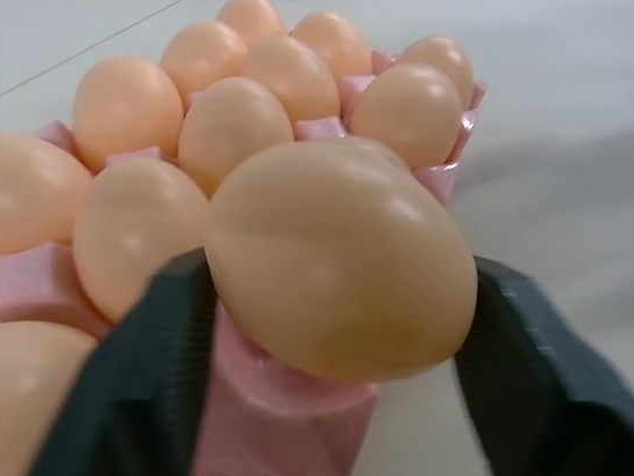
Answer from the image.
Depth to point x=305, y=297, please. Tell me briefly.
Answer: Estimated at 7.5 centimeters.
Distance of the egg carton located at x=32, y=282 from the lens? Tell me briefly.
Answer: It's 12.0 centimeters away.
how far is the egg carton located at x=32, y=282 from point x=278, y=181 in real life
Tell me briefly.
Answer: About 8.4 centimeters.
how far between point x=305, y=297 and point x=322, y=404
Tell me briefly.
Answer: Just about 3.6 centimeters.
